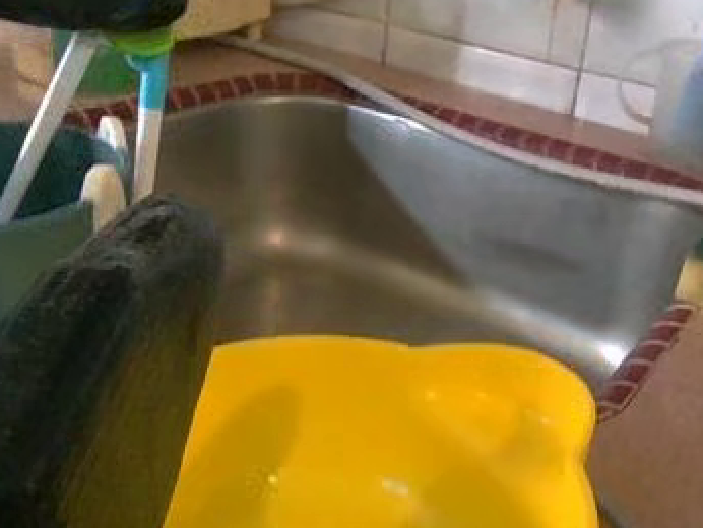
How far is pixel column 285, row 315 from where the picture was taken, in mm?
668
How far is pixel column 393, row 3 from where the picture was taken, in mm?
711
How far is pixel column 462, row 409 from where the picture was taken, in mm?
217
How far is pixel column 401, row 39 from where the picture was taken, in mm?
717
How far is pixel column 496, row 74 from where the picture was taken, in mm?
668
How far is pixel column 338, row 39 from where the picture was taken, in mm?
762
